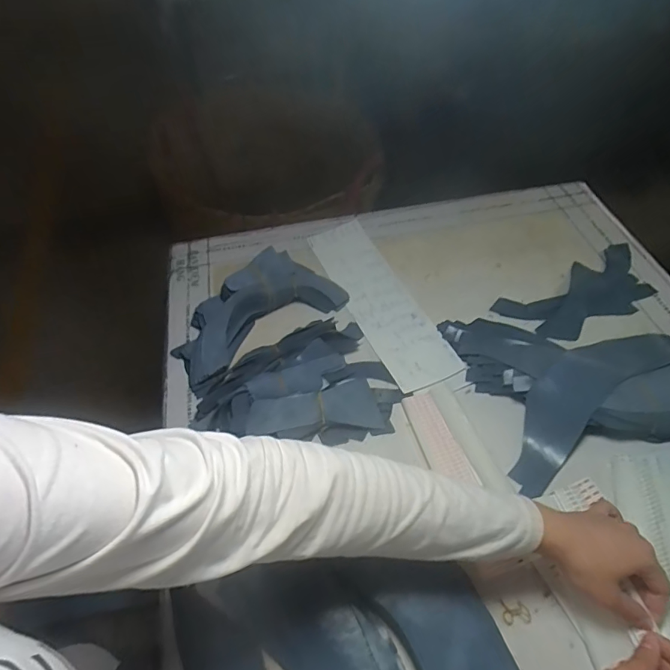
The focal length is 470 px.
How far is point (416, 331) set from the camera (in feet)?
2.095

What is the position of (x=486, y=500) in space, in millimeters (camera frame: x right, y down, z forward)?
(116, 127, 364)

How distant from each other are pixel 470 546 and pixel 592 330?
404 mm

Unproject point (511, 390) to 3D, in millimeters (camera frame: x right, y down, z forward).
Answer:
(206, 65, 552)

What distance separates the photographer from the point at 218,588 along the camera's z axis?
436 millimetres

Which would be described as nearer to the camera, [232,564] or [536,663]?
[232,564]

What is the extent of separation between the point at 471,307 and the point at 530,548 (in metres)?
0.356

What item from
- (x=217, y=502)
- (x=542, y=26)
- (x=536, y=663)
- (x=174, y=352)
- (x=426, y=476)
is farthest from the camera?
(x=542, y=26)

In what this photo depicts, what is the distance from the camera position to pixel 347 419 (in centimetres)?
54.0

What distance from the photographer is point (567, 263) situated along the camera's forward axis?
0.701 m

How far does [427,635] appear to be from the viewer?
0.402 m

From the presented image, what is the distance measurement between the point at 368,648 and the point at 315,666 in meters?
0.049

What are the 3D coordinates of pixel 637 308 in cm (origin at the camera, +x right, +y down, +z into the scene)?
(41.6, -3.7, 65.3)

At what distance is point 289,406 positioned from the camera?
0.541 m

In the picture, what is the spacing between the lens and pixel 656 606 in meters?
0.396

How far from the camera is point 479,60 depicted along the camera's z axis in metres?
1.547

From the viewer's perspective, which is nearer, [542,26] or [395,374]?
[395,374]

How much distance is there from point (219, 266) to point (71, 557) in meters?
0.540

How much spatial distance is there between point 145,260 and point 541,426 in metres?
1.681

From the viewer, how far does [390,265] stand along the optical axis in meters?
0.711

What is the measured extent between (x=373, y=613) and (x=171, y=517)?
265mm

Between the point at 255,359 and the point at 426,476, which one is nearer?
the point at 426,476

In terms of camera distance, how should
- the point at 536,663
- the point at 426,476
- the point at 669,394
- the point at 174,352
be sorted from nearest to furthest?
1. the point at 426,476
2. the point at 536,663
3. the point at 669,394
4. the point at 174,352
